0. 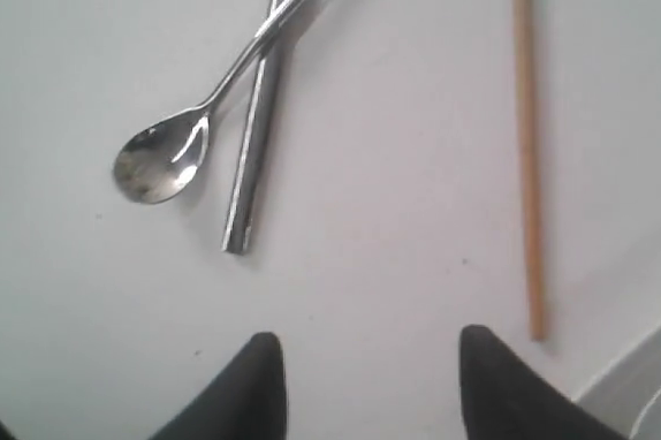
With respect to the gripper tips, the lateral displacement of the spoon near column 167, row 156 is 81mm to the left.
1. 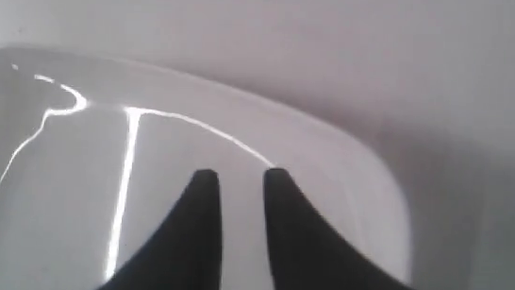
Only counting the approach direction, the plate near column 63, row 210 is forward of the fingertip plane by 115mm.
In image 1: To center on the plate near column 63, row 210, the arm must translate left.
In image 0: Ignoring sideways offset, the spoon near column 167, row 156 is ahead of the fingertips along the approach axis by 145mm.
